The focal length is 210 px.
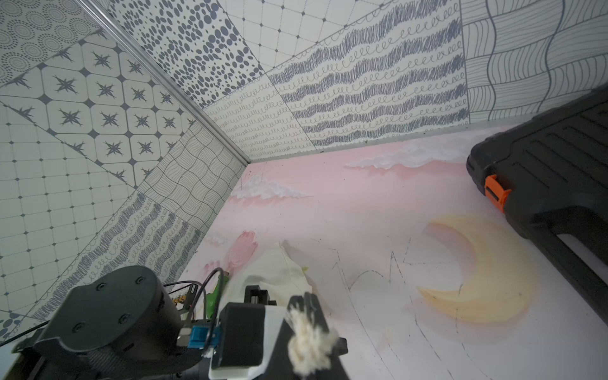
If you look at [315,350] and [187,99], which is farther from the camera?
[187,99]

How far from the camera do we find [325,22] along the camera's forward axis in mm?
419

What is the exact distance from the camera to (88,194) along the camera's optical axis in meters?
0.599

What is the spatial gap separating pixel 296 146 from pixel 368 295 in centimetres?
52.4

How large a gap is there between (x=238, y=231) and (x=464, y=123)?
0.659 m

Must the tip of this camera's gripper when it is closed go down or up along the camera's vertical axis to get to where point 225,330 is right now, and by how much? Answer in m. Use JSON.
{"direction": "down", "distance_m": 0.030}

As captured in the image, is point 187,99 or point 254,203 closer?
point 254,203

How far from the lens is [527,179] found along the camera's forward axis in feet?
0.862

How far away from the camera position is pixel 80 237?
584 mm

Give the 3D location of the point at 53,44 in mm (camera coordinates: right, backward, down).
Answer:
(-653, -559, -347)

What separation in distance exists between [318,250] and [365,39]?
1.352 feet

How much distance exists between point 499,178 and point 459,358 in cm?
22.3

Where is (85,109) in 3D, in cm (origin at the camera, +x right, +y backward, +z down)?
(-61.2, -60.0, -20.0)

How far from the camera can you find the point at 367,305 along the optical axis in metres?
0.354

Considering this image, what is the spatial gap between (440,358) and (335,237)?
24.2cm

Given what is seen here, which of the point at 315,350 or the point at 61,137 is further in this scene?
the point at 61,137

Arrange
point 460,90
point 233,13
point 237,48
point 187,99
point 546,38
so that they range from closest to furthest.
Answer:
1. point 546,38
2. point 460,90
3. point 233,13
4. point 237,48
5. point 187,99

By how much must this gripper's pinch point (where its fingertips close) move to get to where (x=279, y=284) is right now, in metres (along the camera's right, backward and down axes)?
(-0.049, -0.371, 0.151)

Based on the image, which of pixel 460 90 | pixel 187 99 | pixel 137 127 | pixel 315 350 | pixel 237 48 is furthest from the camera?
pixel 187 99

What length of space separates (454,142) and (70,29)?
1014 millimetres

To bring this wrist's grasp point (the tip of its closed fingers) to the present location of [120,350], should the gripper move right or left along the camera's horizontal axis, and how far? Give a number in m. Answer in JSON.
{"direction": "left", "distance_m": 0.122}

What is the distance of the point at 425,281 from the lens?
32.8 cm

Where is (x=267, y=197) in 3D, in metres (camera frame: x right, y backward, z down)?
(-0.110, -0.704, 0.038)

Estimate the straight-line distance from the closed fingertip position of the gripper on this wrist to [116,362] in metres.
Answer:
0.150

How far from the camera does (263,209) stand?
680mm

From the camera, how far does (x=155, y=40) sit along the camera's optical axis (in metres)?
0.636

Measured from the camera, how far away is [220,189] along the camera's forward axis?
904 mm
